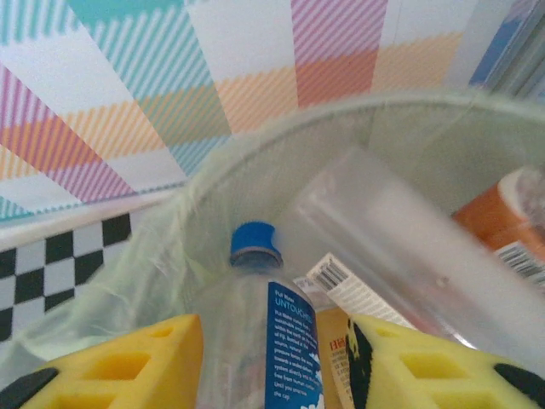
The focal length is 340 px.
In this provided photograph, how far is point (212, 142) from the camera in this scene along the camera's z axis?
441mm

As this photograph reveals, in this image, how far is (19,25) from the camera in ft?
0.882

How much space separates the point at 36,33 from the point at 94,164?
7.59 inches

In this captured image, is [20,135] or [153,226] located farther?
[20,135]

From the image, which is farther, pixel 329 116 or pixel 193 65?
pixel 193 65

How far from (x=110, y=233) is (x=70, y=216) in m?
0.131

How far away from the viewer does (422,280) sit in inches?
5.61

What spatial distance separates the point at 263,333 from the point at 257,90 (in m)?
0.296

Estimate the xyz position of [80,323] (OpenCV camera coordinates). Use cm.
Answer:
(-7.8, 4.9, 13.7)

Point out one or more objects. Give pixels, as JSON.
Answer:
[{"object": "clear blue-capped bottle", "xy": [256, 243]}]

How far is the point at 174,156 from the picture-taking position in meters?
0.456

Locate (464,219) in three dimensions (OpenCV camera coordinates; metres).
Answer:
(0.112, 0.008, 0.189)

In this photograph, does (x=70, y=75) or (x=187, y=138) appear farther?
(x=187, y=138)

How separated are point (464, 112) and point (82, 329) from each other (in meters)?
0.225

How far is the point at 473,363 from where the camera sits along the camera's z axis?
6.4cm

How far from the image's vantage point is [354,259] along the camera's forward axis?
15.0 centimetres

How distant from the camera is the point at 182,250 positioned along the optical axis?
0.158 m

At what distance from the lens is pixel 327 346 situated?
16.6 centimetres
